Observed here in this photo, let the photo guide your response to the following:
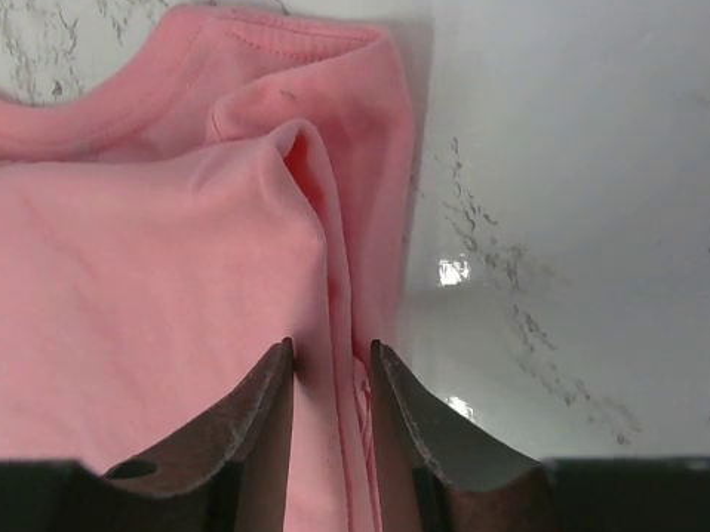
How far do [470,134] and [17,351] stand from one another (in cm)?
20.0

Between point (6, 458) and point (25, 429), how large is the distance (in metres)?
0.03

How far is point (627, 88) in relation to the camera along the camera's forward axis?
0.410 ft

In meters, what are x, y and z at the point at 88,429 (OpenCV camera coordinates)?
(-0.101, 0.062, 0.214)

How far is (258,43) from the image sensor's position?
0.17 meters

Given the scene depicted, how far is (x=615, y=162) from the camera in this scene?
5.04 inches

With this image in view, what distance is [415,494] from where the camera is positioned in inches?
2.62

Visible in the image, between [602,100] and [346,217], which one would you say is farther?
[346,217]

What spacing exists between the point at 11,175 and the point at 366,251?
132mm

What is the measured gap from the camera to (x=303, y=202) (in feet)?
0.47

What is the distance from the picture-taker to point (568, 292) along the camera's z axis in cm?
13.7

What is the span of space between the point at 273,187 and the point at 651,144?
3.32 inches

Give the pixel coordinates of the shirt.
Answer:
[119,264]

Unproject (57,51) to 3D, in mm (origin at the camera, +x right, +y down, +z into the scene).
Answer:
(-115, -83, 220)

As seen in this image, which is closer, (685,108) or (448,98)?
(685,108)

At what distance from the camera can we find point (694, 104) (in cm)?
11.9

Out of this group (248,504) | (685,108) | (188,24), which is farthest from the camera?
(188,24)

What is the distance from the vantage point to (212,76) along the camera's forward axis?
0.18 meters
